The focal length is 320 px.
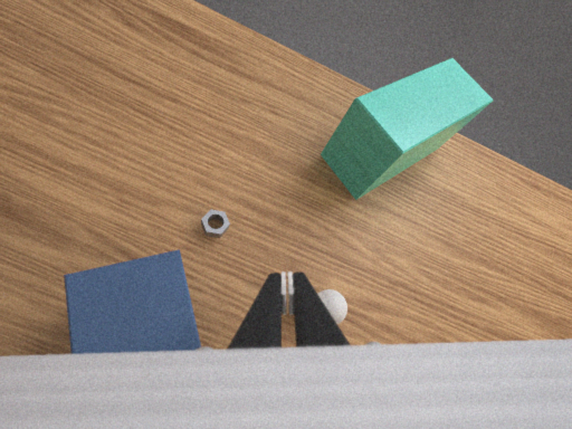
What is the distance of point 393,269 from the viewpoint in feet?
0.79

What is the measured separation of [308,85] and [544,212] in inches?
10.21

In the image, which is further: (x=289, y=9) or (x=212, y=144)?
(x=289, y=9)

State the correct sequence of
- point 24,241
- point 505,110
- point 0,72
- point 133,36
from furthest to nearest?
1. point 505,110
2. point 133,36
3. point 0,72
4. point 24,241

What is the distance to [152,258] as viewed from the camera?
5.77 inches

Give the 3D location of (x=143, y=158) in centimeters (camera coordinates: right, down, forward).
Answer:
(-9.9, -3.9, 22.4)

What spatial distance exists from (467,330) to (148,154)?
10.36 inches

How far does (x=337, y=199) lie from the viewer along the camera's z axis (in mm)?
254

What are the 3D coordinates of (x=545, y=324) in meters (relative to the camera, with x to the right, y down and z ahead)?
(0.208, 0.088, 0.257)

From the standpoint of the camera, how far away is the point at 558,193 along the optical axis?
1.084ft

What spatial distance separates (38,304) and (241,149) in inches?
6.28

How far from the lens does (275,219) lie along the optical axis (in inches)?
9.12

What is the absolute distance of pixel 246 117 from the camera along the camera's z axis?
26.3 centimetres

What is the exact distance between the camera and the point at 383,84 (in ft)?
4.82

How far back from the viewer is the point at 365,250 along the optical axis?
0.790ft

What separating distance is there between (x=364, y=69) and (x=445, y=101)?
139.5cm

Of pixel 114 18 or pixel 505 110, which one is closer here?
pixel 114 18
